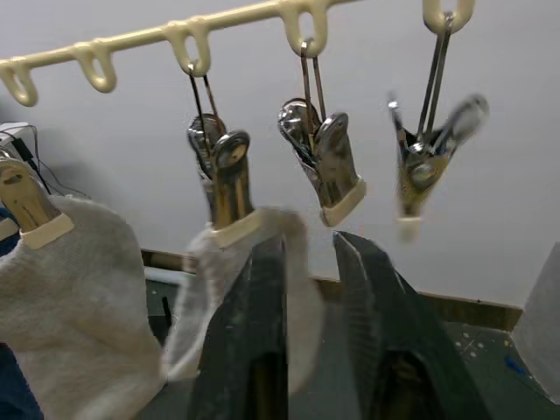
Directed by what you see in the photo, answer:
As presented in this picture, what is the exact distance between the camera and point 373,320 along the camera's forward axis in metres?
0.067

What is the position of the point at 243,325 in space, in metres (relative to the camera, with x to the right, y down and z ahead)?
(-0.007, 0.023, 0.066)

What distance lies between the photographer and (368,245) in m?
0.091

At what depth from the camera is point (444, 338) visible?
0.066 m

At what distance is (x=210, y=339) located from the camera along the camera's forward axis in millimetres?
67

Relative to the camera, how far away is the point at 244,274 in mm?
82

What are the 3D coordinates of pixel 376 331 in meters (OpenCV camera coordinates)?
(0.018, 0.024, 0.065)

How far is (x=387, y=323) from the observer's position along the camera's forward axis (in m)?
0.066

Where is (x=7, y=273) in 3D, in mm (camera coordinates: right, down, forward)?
(-139, 34, 171)

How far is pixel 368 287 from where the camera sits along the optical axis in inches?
2.92

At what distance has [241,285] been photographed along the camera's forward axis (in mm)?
77

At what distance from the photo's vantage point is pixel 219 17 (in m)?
0.145
